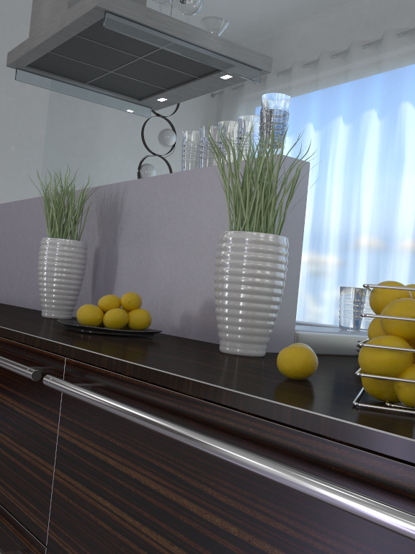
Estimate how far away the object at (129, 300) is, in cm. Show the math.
Edges: (120, 302), (142, 302)
Real size ≈ 5.3 cm
Size in the image = 142 - 120 = 22 px
Focal length ≈ 640 px
Distance = focal length * real size / size in the image = 640 * 5.3 / 22 = 154.2 cm
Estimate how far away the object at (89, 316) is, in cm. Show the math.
Edges: (76, 315), (103, 315)
Real size ≈ 6.5 cm
Size in the image = 103 - 76 = 27 px
Distance = focal length * real size / size in the image = 640 * 6.5 / 27 = 154.1 cm
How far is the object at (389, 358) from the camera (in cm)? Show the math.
Edges: (358, 356), (413, 356)
Real size ≈ 6.4 cm
Size in the image = 413 - 358 = 55 px
Distance = focal length * real size / size in the image = 640 * 6.4 / 55 = 74.5 cm
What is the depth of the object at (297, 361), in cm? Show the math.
Edges: (276, 361), (318, 361)
Real size ≈ 6.1 cm
Size in the image = 318 - 276 = 42 px
Distance = focal length * real size / size in the image = 640 * 6.1 / 42 = 93.0 cm
